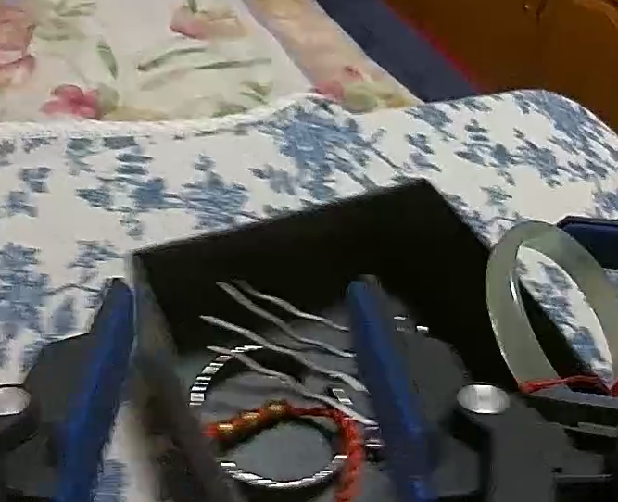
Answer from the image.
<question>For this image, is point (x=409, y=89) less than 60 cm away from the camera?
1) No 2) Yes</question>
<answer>1) No</answer>
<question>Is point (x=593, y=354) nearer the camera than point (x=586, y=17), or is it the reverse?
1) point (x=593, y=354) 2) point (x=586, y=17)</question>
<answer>1) point (x=593, y=354)</answer>
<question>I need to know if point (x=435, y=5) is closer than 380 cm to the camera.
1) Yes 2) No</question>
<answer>1) Yes</answer>
